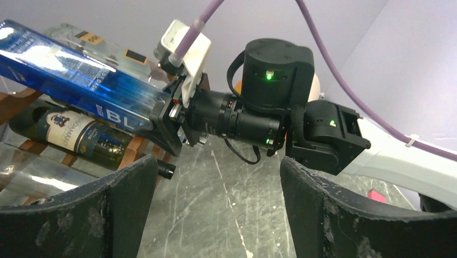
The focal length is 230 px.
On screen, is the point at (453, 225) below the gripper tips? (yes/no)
Yes
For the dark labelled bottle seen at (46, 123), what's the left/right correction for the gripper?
Left: 30.7 cm
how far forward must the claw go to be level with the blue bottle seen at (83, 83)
Around 16.7 cm
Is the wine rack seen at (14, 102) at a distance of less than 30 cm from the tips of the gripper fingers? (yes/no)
No
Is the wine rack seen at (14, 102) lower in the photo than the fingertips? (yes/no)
No
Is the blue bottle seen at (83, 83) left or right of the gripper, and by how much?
Left: 19.3 cm
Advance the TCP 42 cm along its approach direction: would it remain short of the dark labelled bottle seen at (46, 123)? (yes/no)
No
